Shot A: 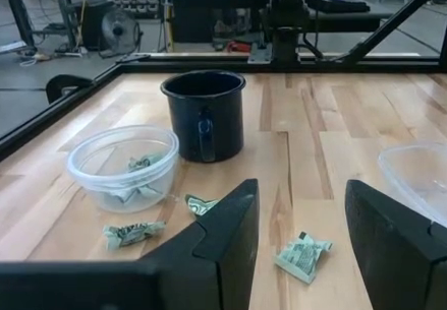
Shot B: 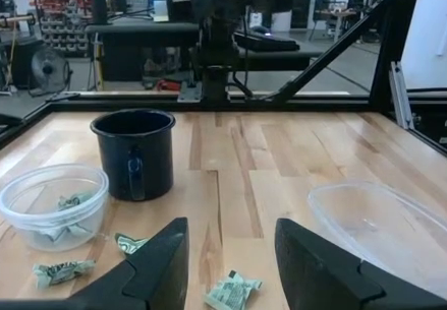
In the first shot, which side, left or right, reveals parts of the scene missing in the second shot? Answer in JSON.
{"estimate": "left"}
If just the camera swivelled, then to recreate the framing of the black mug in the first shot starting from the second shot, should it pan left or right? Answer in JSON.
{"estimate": "left"}
